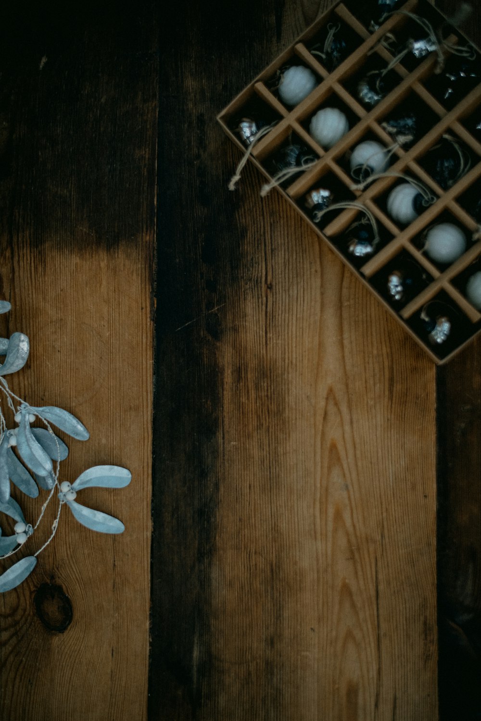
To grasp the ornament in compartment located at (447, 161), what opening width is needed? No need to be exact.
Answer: 3 cm
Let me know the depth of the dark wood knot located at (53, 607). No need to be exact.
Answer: 44 cm
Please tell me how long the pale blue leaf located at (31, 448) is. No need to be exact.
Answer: 5 cm
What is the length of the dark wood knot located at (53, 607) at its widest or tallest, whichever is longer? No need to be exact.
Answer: 4 cm
